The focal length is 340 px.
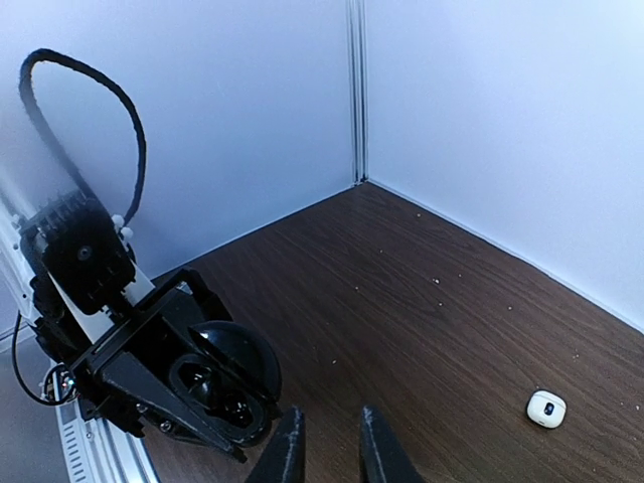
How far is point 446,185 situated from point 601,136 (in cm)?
36.4

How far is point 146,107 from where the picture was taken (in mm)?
522

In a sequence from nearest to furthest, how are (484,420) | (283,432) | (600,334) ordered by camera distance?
(283,432), (484,420), (600,334)

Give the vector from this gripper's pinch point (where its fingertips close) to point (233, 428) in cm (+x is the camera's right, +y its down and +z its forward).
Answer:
(-3.7, 1.8, 2.2)

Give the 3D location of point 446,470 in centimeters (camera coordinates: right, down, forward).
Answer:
(13.8, 26.7, 31.7)

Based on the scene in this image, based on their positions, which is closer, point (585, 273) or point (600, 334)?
point (600, 334)

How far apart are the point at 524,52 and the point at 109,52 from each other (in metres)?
0.704

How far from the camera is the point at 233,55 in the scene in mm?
581

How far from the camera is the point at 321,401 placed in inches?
16.07

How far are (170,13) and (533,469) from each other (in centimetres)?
87.0

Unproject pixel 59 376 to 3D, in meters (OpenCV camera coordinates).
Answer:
(-0.446, 0.229, 0.416)

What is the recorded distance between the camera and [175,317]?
160mm

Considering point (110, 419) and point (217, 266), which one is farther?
point (217, 266)

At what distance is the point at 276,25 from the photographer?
0.601 m

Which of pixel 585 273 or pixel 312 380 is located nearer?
pixel 312 380

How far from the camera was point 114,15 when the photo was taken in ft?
1.326

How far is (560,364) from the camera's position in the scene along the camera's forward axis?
40.6 cm

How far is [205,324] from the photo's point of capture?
130 mm

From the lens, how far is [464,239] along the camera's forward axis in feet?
2.182

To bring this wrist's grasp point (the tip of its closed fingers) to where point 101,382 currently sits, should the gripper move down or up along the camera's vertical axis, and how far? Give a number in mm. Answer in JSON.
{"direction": "down", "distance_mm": 19}

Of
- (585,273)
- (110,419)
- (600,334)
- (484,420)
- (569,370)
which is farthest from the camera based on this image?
(585,273)

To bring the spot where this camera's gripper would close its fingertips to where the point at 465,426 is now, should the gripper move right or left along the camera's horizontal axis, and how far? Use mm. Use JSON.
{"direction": "right", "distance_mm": 172}

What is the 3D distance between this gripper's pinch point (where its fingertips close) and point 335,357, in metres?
0.389

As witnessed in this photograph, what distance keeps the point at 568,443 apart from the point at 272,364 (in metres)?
0.438

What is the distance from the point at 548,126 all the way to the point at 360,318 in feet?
1.509

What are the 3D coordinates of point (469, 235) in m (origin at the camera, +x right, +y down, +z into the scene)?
(0.299, -0.008, 0.675)

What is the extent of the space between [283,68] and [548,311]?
2.297ft
